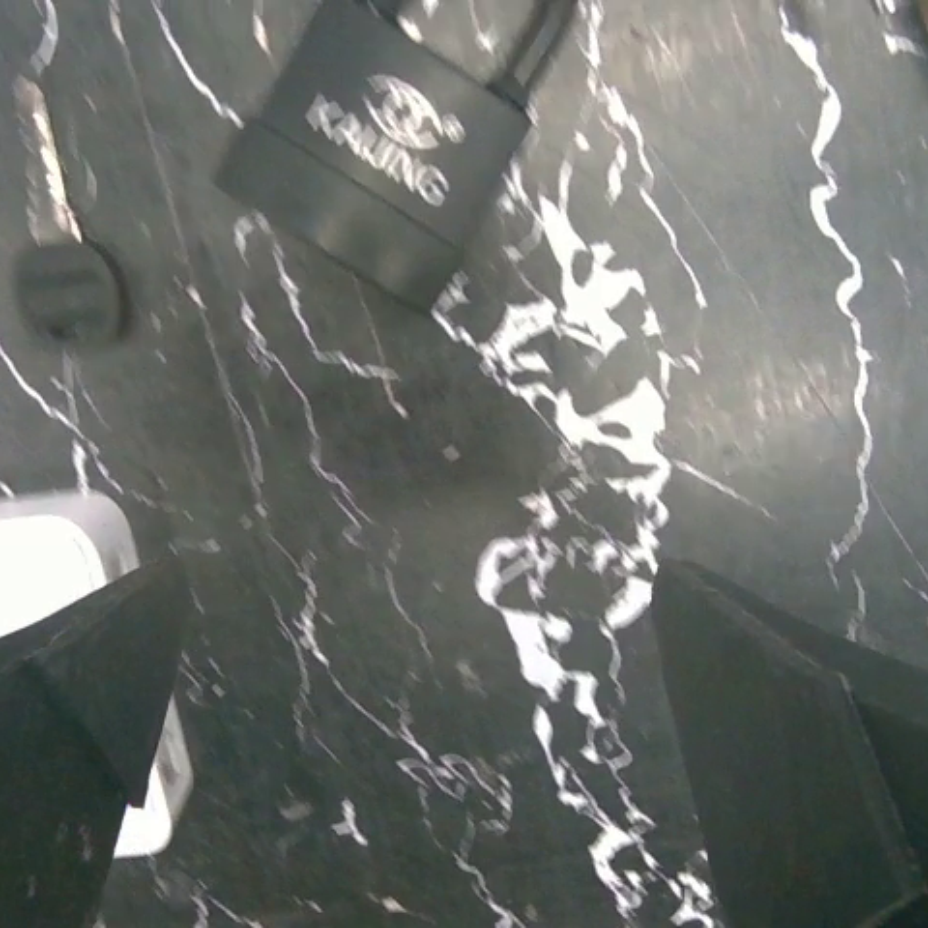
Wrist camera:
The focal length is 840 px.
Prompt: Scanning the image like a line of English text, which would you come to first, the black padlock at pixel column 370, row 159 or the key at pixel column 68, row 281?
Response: the key

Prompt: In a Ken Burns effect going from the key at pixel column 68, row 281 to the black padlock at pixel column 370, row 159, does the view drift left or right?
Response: right

